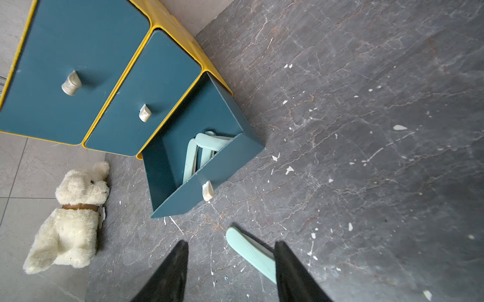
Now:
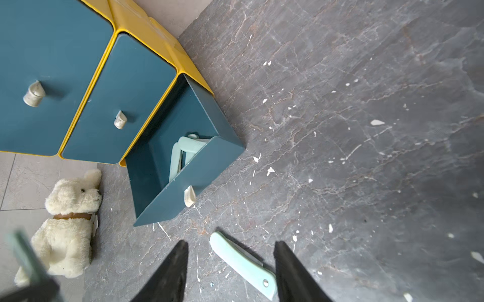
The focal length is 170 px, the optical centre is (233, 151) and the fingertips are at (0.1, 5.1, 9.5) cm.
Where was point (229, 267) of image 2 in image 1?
[245, 261]
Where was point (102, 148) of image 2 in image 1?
[123, 140]
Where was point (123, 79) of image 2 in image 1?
[152, 74]
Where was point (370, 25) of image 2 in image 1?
[394, 35]
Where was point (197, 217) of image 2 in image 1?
[212, 212]
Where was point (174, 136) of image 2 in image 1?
[190, 132]
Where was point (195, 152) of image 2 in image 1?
[213, 148]
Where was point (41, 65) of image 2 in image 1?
[80, 56]
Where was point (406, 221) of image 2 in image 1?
[427, 221]
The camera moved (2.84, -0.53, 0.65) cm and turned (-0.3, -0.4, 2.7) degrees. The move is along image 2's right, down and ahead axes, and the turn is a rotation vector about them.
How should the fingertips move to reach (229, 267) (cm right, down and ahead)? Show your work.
In image 1: (245, 261)
Lens distortion: small
With the camera's turn undone = (245, 261) rotated by (0.3, 0.4, -2.7) degrees = (251, 259)
Disparity in x = 251 - 229 = 22 px
Pixels from centre = 251 - 233 = 18 px
Depth = (focal length * move right - pixels from centre * move ahead) / disparity = (170 * 2.84 - 18 * 0.65) / 22 = (482.8 - 11.7) / 22 = 471.1 / 22 = 21.4 cm
Right of the camera ~ -0.4 cm
Down from the camera ~ 13.6 cm
Offset = (right, down, depth) - fingertips = (-0.4, 13.6, 21.4) - (0.1, 5.1, 9.5) = (-0.5, 8.5, 11.9) cm
Is that point where the fingertips would close? no
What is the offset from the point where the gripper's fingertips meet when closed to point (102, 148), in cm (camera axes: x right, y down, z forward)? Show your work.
In image 1: (123, 140)
Lens distortion: small
With the camera's turn undone = (123, 140) rotated by (0.3, 0.4, -2.7) degrees = (124, 144)
Disparity in x = 124 - 102 = 22 px
Pixels from centre = 124 - 233 = -109 px
Depth = (focal length * move right - pixels from centre * move ahead) / disparity = (170 * 2.84 - (-109) * 0.65) / 22 = (482.8 - (-70.85)) / 22 = 553.65 / 22 = 25.2 cm
Right of the camera = (x - centre x) * depth / focal length = (102 - 233) * 25.2 / 170 = -19.4 cm
Down from the camera = (y - centre y) * depth / focal length = (148 - 151) * 25.2 / 170 = -0.4 cm
Offset = (right, down, depth) - fingertips = (-19.4, -0.4, 25.2) - (0.1, 5.1, 9.5) = (-19.5, -5.5, 15.7) cm
Is that point where the fingertips would close? no
